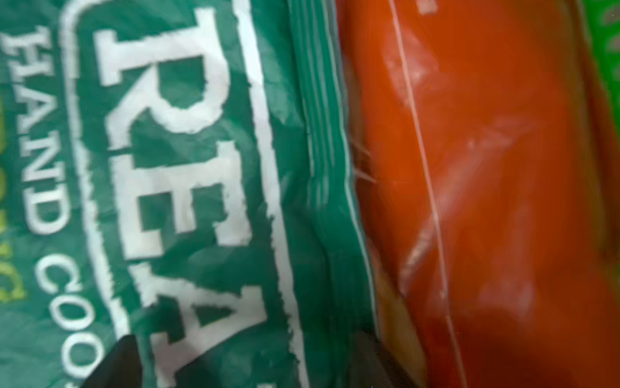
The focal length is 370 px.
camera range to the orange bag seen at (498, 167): 4 inches.
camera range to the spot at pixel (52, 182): 4 inches.
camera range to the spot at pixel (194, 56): 4 inches.
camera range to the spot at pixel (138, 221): 4 inches.
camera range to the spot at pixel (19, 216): 4 inches.
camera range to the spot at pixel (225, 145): 4 inches.
